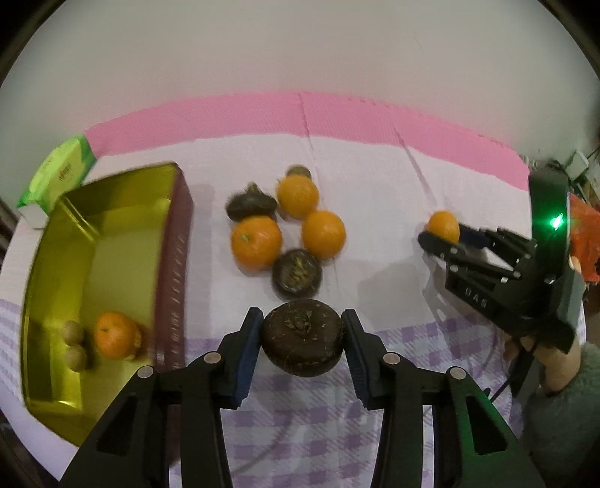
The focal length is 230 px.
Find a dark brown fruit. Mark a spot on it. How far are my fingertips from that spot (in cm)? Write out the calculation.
Where the fingertips would meet: at (300, 314), depth ≈ 13.1 cm
Dark brown fruit: at (303, 332), depth ≈ 10.2 cm
Forward = object depth - fingertip depth = 10.2 - 13.1 = -2.9 cm
Right of the fingertips ≈ 0.1 cm
Down from the fingertips ≈ 0.2 cm
Total distance = √(forward² + right² + down²) = √((-2.9)² + 0.1² + 0.2²) = 2.9 cm
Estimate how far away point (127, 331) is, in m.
0.13
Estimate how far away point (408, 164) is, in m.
0.27
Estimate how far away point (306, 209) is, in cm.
19.0
